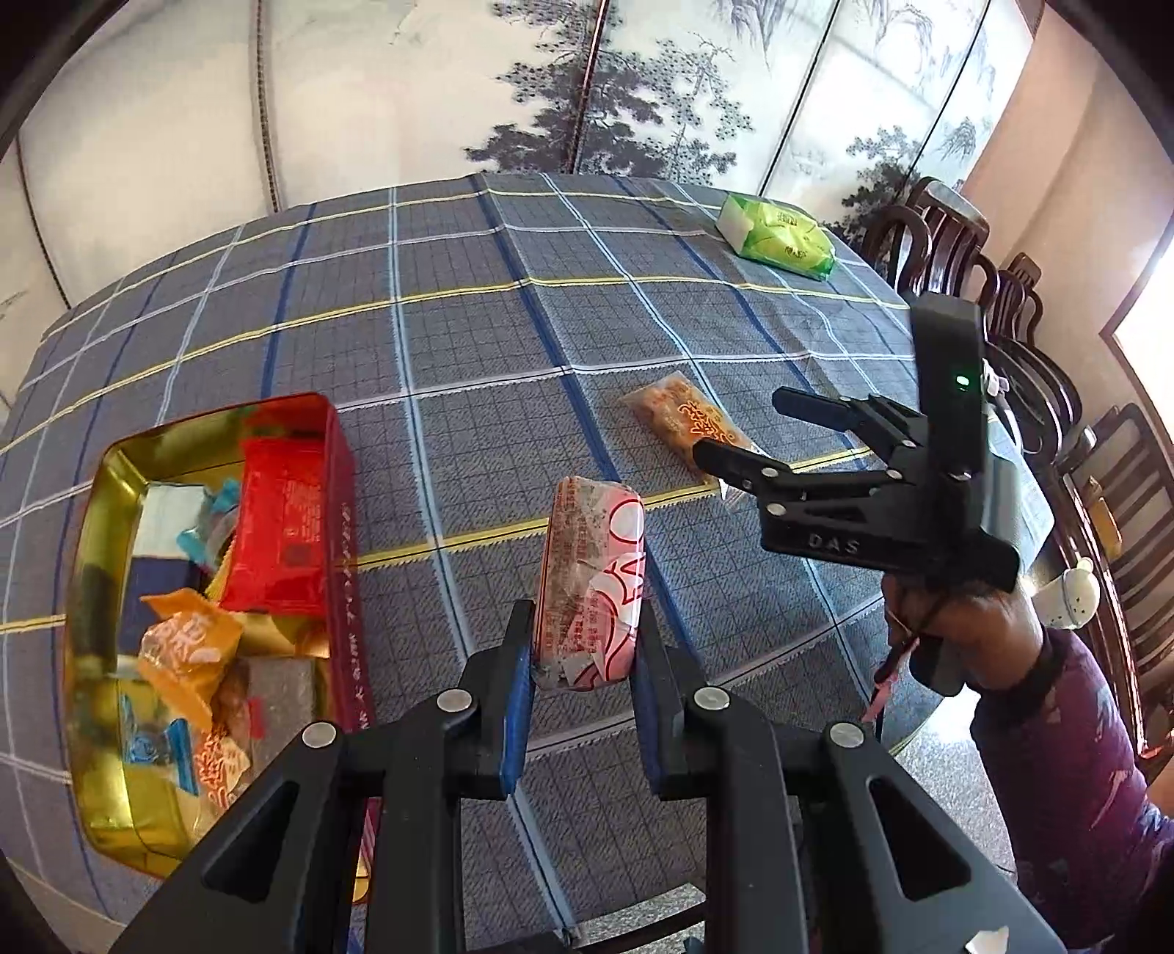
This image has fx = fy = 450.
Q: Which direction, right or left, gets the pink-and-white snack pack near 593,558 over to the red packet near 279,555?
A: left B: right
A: A
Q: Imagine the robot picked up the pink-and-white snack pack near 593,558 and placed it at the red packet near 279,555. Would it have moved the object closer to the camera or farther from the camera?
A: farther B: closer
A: A
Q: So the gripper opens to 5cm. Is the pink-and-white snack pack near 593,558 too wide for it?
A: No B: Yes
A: A
